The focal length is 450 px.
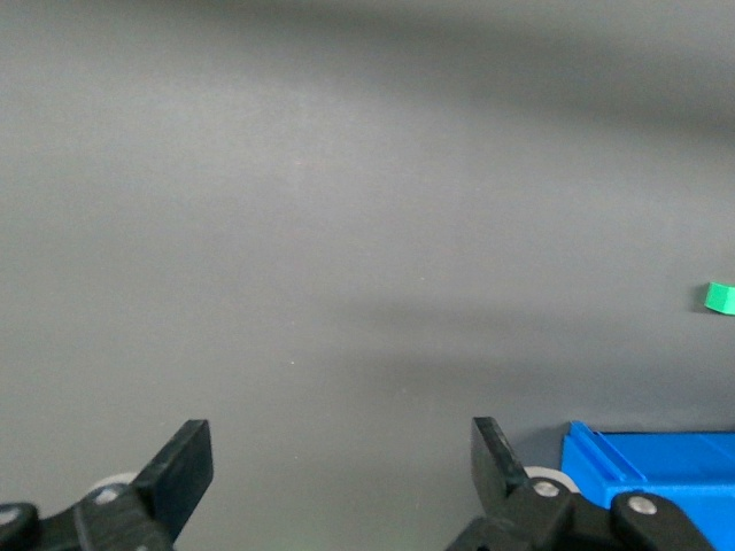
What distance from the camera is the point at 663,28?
538mm

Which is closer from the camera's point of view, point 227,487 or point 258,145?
point 258,145

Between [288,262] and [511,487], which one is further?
[288,262]

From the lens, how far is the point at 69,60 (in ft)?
1.755

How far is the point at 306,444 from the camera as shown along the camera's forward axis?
0.638m

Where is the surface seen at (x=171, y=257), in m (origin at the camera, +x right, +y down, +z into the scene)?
(-0.262, -0.030, 0.583)

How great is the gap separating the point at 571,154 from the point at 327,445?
0.516 meters

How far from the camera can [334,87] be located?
546 millimetres

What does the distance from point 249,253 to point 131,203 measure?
0.534 feet

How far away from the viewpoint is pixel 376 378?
621 millimetres

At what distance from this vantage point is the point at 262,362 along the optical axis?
24.15 inches

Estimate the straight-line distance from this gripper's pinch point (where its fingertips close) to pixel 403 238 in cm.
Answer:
43.9

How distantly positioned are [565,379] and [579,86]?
38.9 centimetres

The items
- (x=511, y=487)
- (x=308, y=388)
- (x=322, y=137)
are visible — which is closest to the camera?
(x=511, y=487)

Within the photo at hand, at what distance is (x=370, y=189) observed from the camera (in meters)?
0.571

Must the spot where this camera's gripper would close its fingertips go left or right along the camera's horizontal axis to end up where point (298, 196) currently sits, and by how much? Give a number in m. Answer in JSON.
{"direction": "left", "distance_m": 0.083}

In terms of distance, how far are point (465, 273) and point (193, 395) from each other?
1.353 feet

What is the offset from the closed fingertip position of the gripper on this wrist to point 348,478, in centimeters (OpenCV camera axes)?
(-2.3, 22.7, 48.5)

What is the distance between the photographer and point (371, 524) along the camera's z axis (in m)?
0.665

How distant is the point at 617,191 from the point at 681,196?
0.087 meters

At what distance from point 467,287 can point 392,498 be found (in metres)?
0.335

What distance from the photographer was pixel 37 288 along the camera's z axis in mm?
588

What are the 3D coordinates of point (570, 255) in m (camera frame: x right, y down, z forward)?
(0.265, -0.033, 0.591)

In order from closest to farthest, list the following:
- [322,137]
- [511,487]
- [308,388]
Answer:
[511,487]
[322,137]
[308,388]

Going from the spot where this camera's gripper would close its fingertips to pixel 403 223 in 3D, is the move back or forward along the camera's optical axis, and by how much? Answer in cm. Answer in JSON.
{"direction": "forward", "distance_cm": 41.6}

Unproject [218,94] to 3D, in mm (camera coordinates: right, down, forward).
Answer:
(-188, -229, 545)
